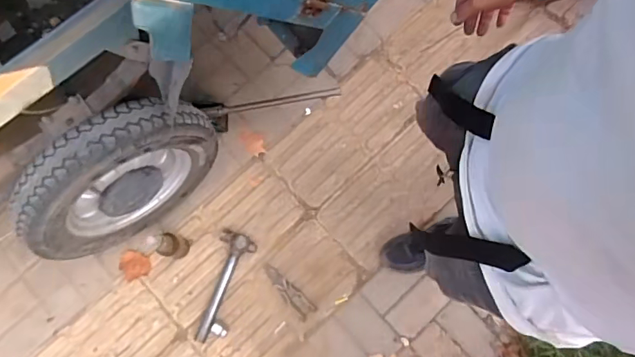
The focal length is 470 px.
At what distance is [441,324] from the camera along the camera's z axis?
1.30 meters

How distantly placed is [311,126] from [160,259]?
58.4 centimetres

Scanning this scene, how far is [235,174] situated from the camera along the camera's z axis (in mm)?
1398

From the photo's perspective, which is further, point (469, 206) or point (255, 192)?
point (255, 192)

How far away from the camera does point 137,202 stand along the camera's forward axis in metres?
1.15

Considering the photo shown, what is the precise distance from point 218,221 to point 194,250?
107mm

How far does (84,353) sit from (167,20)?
1026mm

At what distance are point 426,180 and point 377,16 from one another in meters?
0.54

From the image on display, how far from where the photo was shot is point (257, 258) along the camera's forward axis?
133.2 cm

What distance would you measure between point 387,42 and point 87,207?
97.4 centimetres

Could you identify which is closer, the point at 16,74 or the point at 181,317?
the point at 16,74

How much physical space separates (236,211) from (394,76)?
63.1 centimetres

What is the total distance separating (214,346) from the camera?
51.14 inches

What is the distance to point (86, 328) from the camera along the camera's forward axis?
4.313 feet

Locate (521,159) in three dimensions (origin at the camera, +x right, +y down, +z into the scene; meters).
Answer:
(0.186, -0.017, 0.429)

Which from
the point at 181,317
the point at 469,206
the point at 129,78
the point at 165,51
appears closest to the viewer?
the point at 469,206

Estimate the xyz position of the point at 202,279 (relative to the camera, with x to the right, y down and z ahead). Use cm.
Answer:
(-32.5, 28.5, 133.2)

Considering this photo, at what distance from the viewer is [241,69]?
1451mm

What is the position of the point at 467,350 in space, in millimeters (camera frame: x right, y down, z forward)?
(408, 466, 1279)

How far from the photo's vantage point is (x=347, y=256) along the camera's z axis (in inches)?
53.23

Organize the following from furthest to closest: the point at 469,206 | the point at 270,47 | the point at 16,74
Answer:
the point at 270,47 → the point at 16,74 → the point at 469,206

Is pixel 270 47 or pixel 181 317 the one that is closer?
pixel 181 317

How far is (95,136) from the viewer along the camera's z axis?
2.984ft
